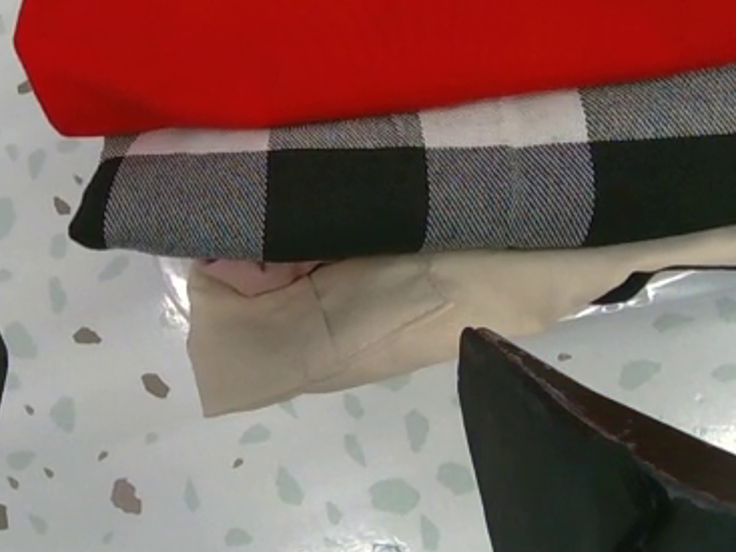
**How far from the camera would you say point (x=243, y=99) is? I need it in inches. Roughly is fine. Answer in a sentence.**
The depth is 8 inches.

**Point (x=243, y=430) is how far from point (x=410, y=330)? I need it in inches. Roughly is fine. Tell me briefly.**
About 6 inches, straight-line.

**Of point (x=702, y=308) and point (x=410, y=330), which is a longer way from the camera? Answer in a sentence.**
I think point (x=702, y=308).

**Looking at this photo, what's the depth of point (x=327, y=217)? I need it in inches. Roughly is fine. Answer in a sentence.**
It's roughly 8 inches from the lens.

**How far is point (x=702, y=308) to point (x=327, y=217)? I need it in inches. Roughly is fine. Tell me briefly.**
~8 inches

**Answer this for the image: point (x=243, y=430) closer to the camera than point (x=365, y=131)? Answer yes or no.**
No

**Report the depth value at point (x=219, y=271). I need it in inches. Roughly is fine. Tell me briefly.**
Depth: 9 inches.

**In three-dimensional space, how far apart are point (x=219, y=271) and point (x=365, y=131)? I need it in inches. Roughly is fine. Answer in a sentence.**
That's roughly 2 inches.

